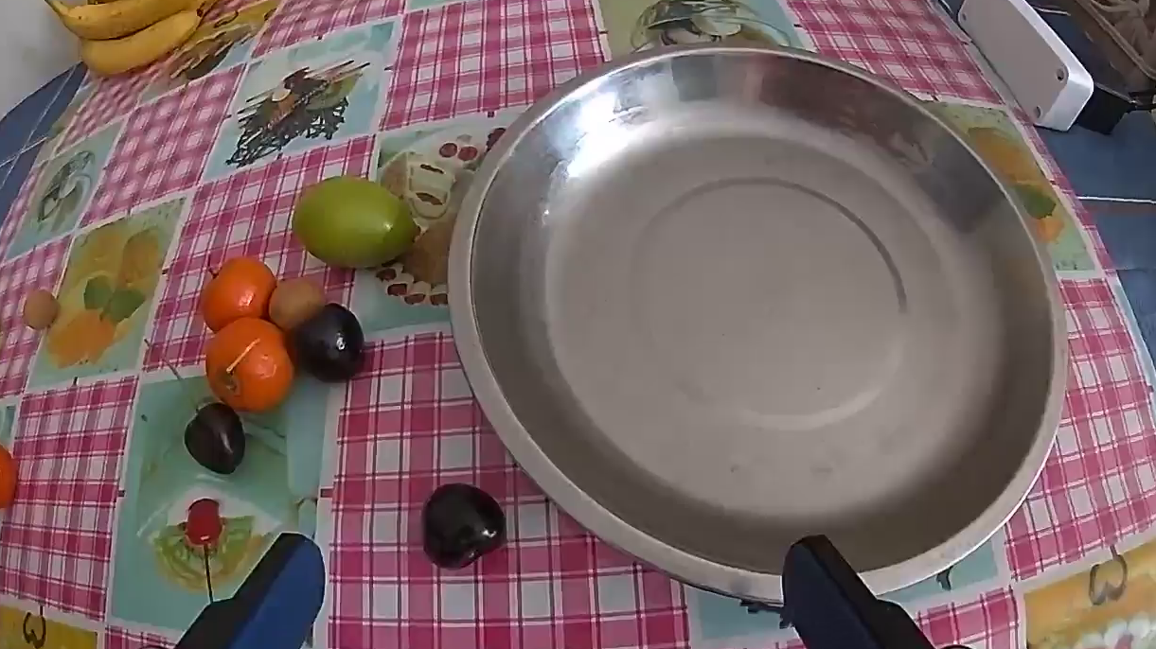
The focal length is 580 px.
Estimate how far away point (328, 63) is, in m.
0.324
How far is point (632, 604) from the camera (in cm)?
17.8
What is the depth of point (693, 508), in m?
0.186
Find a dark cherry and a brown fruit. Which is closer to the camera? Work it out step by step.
Dark cherry: pixel (459, 520), depth ≈ 17.7 cm
Brown fruit: pixel (296, 298), depth ≈ 22.1 cm
Depths: 17.7 < 22.1
Closer to the camera: dark cherry
